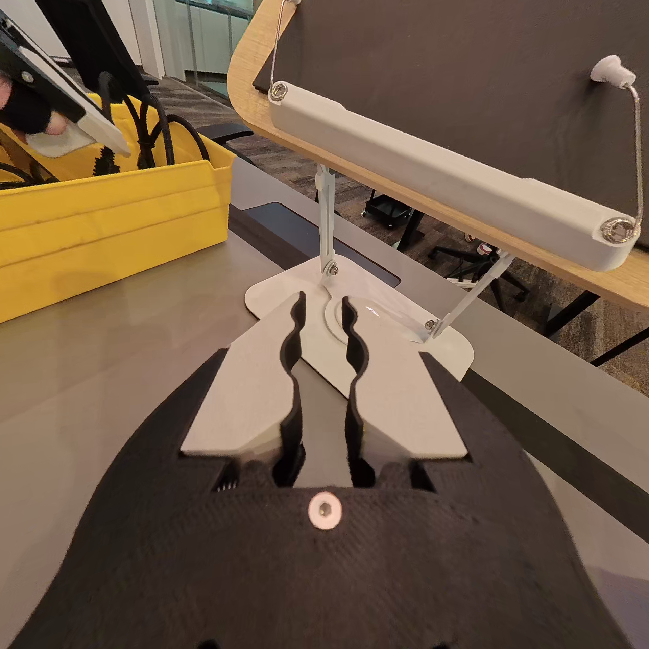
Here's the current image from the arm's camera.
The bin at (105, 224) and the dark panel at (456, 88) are 27 centimeters apart.
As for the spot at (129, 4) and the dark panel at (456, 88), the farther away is the spot at (129, 4).
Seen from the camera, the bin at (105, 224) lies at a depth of 23 centimeters.
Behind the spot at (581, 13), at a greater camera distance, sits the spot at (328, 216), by 11 centimeters.
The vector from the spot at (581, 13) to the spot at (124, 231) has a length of 34 centimeters.
